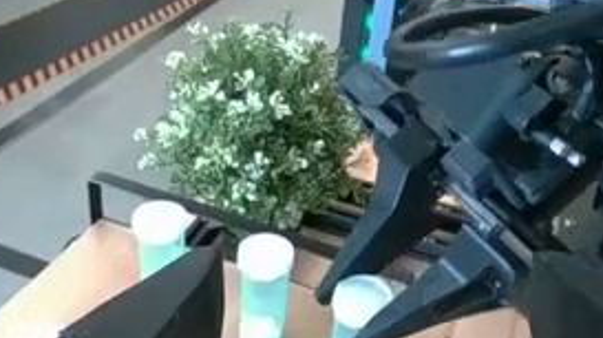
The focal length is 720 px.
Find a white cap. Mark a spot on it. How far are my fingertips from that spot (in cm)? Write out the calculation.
Where the fingertips would meet: pixel (391, 286), depth ≈ 11.0 cm
White cap: pixel (263, 252), depth ≈ 34.7 cm
Ahead = object depth - fingertip depth = 34.7 - 11.0 = 23.7 cm
Right of the fingertips ≈ -4.0 cm
Down from the fingertips ≈ 2.6 cm
Distance = sqrt(ahead^2 + right^2 + down^2) = sqrt(23.7^2 + (-4.0)^2 + 2.6^2) = 24.2 cm
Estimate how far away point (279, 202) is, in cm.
52.7
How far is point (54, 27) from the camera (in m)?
2.98
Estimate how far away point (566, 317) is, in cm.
9.3
